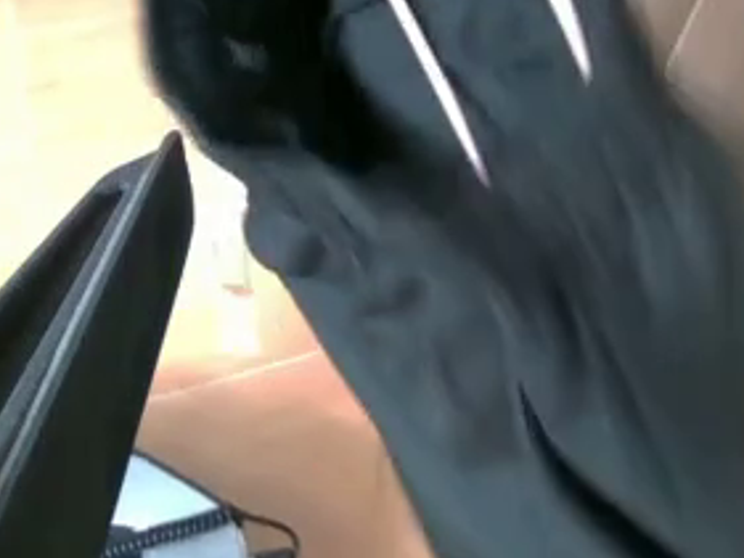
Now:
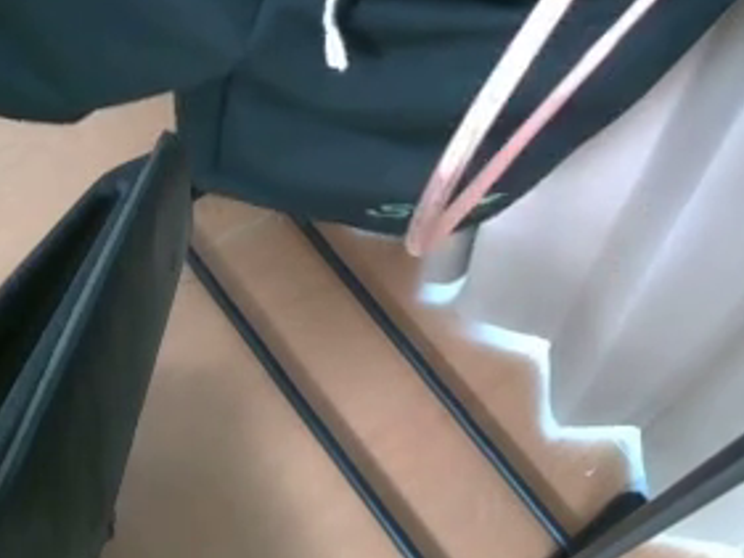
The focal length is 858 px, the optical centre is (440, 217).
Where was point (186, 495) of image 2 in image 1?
[344, 549]
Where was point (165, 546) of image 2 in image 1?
out of view
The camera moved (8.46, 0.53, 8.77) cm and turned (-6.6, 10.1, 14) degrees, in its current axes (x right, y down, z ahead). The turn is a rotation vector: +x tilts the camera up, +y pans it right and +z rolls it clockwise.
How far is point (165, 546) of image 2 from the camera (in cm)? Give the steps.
Same point in image 1: out of view, so can't triangulate
Depth by eye ~ 103.6 cm
